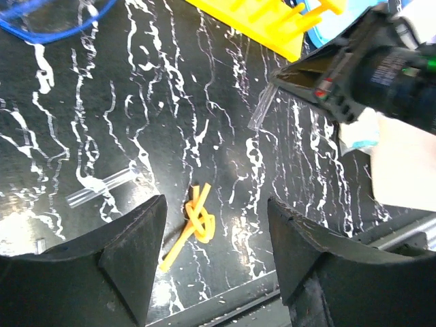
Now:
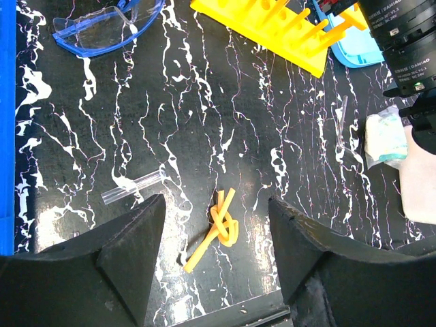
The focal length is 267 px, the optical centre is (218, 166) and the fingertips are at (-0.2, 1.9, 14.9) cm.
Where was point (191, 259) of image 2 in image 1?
[167, 256]
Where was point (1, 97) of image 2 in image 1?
out of view
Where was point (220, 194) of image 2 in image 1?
[195, 189]
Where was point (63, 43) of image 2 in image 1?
[8, 27]
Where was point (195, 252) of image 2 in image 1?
[171, 249]
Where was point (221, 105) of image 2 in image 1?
[194, 95]
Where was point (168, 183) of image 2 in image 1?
[140, 180]
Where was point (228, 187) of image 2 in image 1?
[203, 181]
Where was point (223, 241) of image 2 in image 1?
[200, 237]
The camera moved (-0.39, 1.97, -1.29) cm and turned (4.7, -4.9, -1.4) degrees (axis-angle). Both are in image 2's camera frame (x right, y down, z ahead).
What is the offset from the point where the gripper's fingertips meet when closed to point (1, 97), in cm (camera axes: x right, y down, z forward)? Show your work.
Match in image 1: out of view, so can't triangulate
Estimated depth ≈ 25.8 cm
Right of the camera ≈ -21.3 cm
Down from the camera ≈ -6.8 cm
From the fingertips = (right, down, depth) - fingertips = (-21.3, -6.8, 25.8) - (-0.2, 1.9, 14.9) = (-21.1, -8.7, 10.9) cm
Would the fingertips close on that exact spot? no
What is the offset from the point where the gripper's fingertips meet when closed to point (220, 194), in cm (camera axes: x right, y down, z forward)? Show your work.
Match in image 1: (195, 189)
Lens distortion: small
With the camera's turn undone = (195, 189) rotated by (-4.7, 4.9, 1.4) degrees = (217, 211)
Parallax in y = 211 - 194 = 17 px
Pixels from centre = 211 - 166 = 45 px
Depth = (focal length × move down - pixels from centre × move ahead) / parallax = (267 × 1.97 - 45 × (-1.29)) / 17 = (525.99 - (-58.05)) / 17 = 584.04 / 17 = 34.4 cm
Right of the camera = (x - centre x) × depth / focal length = (220 - 218) × 34.4 / 267 = 0.3 cm
Down from the camera = (y - centre y) × depth / focal length = (194 - 166) × 34.4 / 267 = 3.6 cm
From the fingertips = (right, down, depth) - fingertips = (0.3, 3.6, 34.4) - (-0.2, 1.9, 14.9) = (0.5, 1.7, 19.5) cm
Would the fingertips close on that exact spot? no
